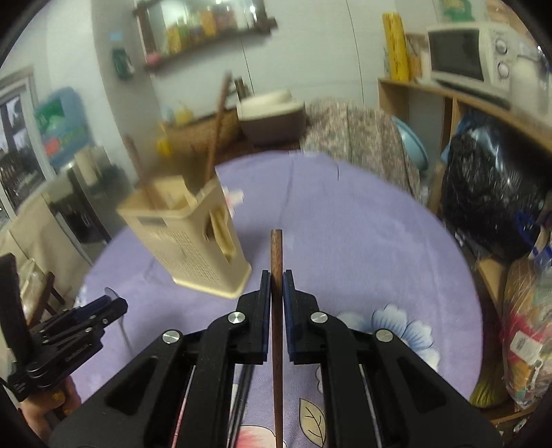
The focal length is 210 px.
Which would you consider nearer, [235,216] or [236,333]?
[236,333]

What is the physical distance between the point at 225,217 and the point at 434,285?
0.928 ft

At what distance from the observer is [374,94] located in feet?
3.040

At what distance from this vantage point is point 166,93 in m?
0.962

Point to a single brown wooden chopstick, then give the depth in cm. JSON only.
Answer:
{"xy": [276, 252], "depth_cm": 12.4}

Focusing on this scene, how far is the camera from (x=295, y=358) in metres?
0.063

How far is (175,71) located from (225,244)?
3.975ft

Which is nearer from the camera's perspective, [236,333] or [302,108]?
[236,333]

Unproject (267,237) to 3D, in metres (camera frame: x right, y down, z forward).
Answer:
(-0.015, 0.025, 0.355)

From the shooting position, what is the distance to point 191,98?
39.23 inches

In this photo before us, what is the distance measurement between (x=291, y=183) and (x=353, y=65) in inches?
36.18

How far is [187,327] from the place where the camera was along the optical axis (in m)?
0.249

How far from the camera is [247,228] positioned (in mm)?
386

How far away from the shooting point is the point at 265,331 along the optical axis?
7.0 cm

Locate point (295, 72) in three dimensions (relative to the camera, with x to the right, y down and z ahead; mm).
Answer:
(103, -784, 902)

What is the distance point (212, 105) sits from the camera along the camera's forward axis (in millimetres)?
1028

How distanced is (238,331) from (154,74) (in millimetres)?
1414

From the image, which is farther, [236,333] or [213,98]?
[213,98]
